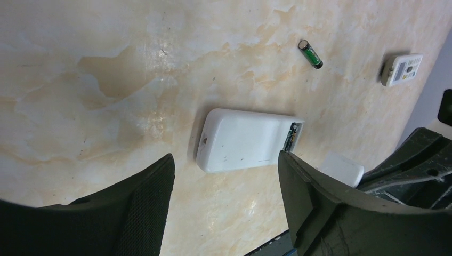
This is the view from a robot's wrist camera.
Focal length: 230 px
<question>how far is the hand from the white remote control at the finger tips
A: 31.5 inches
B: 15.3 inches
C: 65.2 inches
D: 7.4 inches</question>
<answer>B: 15.3 inches</answer>
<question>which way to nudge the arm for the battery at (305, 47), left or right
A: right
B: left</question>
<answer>A: right</answer>
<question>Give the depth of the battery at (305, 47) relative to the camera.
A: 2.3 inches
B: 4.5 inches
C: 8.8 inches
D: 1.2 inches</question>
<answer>C: 8.8 inches</answer>
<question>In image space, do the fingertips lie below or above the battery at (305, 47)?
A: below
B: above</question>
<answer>A: below</answer>
